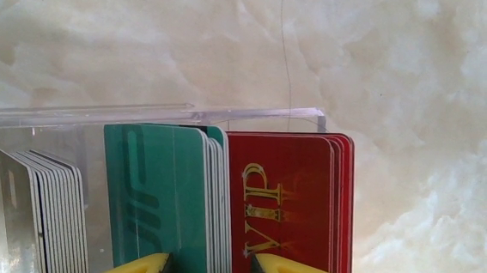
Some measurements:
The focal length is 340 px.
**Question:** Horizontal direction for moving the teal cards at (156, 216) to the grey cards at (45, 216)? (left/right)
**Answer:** Left.

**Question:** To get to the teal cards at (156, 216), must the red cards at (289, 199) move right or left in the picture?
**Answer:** Left.

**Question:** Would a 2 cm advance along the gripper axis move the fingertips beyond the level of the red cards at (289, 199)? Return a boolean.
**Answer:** True

